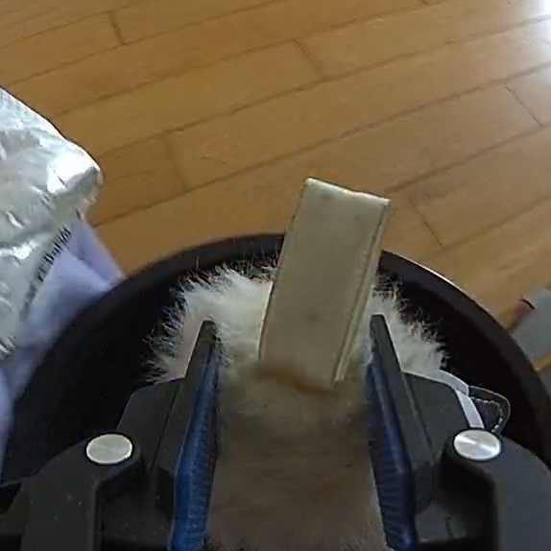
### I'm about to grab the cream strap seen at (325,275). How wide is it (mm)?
roughly 16 mm

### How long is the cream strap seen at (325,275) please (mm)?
roughly 35 mm

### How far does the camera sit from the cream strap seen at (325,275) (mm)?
roughly 100 mm

